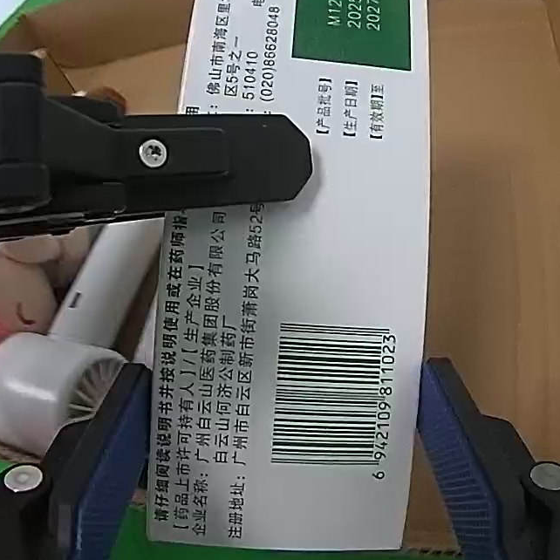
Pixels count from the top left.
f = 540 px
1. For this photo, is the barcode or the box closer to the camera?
barcode
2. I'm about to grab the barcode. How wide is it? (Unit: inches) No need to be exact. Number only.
1
